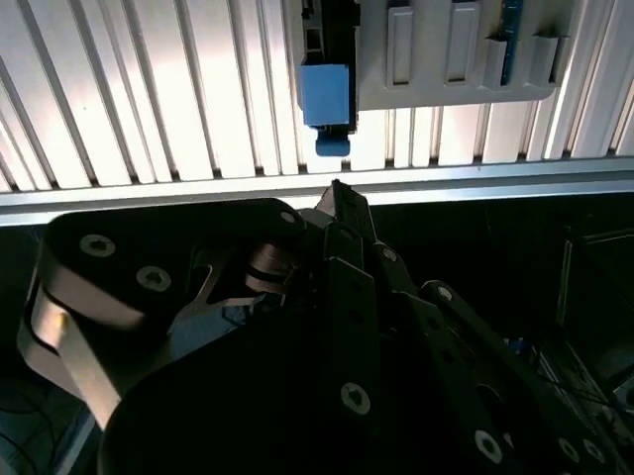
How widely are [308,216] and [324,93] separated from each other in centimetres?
6.6

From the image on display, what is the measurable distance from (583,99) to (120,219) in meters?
0.370

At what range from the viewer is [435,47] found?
293 millimetres

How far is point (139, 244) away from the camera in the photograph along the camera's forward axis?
79 millimetres

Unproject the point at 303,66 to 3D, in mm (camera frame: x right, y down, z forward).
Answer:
(-5, -71, 165)

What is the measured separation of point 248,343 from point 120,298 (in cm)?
2.4

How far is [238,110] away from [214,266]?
260 mm

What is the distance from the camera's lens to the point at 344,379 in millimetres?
67

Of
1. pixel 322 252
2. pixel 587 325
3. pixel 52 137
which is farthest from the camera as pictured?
pixel 587 325

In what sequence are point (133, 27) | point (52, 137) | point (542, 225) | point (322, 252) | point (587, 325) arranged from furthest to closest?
point (542, 225)
point (587, 325)
point (52, 137)
point (133, 27)
point (322, 252)

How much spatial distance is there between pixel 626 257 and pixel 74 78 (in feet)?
4.544

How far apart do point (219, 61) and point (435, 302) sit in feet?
0.901

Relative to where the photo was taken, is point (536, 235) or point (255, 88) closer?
point (255, 88)

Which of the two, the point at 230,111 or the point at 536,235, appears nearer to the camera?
the point at 230,111

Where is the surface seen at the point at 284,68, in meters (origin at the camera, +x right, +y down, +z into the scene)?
(-0.025, -0.132, 0.311)

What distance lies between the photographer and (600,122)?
32.8cm

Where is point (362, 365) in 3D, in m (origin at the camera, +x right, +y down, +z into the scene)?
(0.008, 0.024, 0.072)

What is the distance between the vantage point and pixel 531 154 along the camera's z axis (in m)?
0.344

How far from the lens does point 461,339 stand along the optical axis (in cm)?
10.4

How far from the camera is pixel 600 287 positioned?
1077mm

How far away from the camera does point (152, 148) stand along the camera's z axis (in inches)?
13.68

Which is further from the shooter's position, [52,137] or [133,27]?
[52,137]

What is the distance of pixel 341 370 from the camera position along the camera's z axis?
0.224 feet
